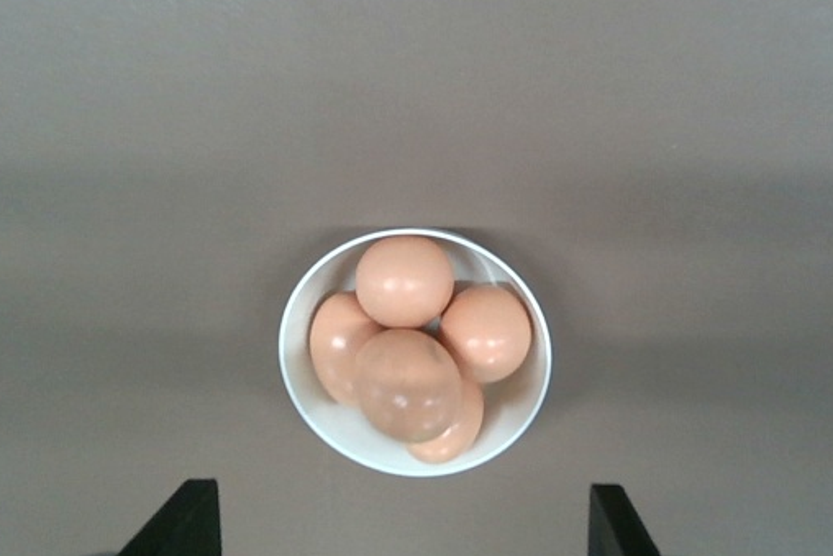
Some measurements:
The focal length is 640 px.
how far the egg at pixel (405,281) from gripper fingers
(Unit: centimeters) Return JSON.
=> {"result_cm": 11.2}
